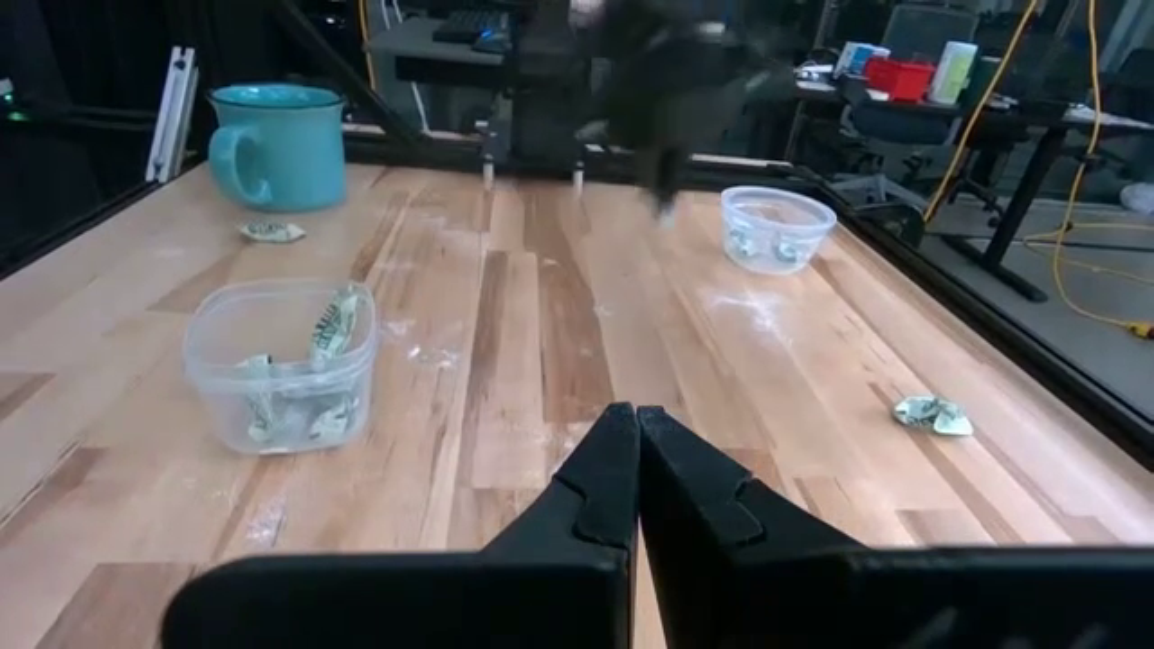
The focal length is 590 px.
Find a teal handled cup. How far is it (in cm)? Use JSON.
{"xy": [278, 145], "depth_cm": 50.3}
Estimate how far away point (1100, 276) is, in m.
3.145
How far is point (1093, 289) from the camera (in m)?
2.985
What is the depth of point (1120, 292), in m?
2.974
